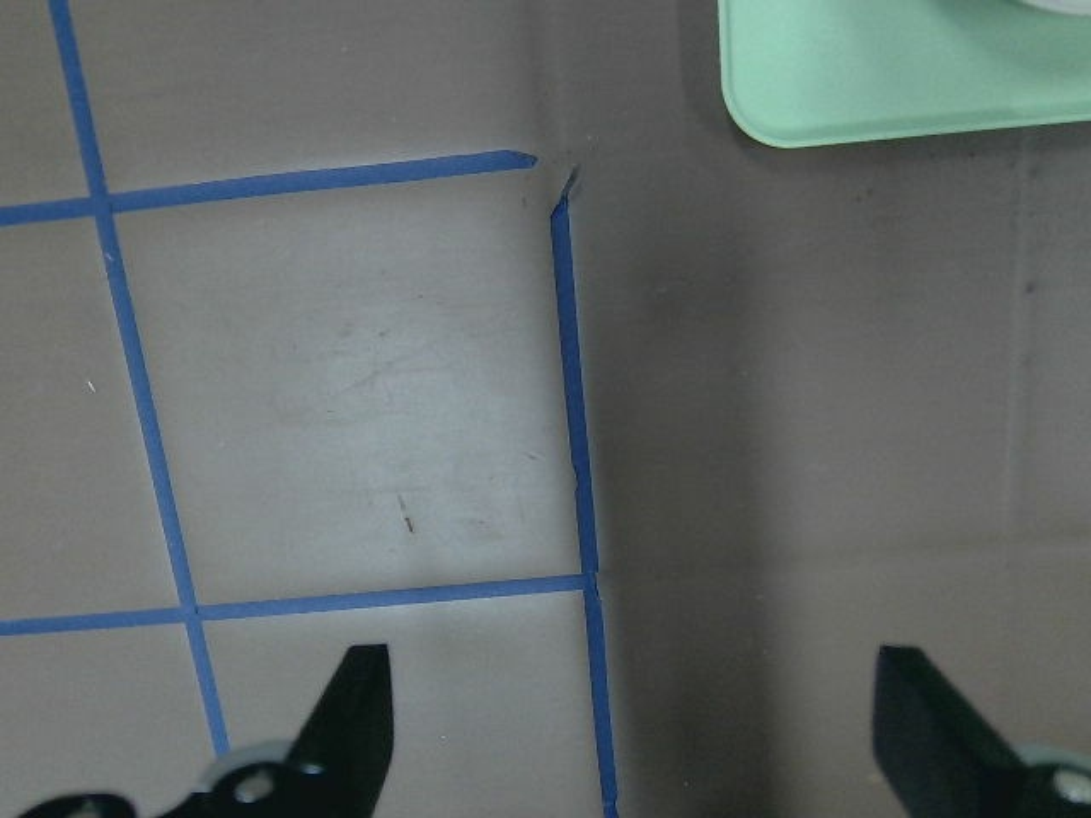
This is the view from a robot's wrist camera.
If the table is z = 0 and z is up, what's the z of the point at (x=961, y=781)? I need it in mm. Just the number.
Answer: 340
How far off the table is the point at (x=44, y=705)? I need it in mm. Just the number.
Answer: 0
